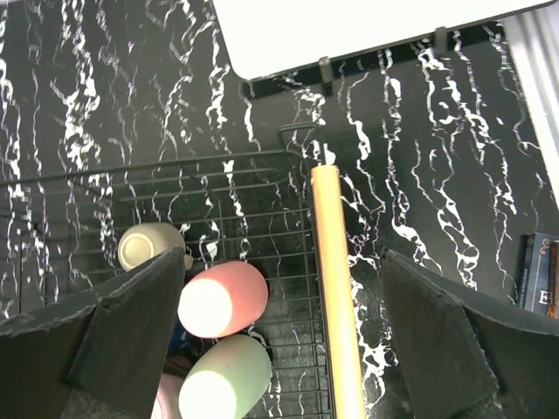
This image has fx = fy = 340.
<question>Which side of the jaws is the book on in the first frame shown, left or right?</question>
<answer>right</answer>
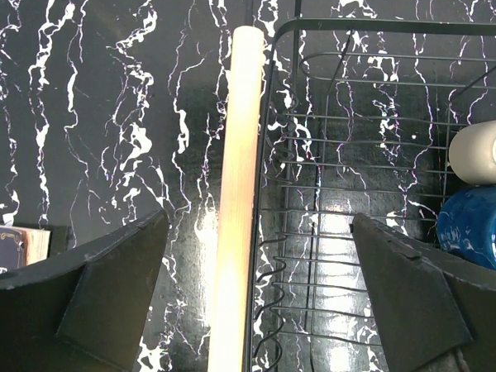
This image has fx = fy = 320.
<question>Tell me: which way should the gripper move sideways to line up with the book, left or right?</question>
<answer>left</answer>
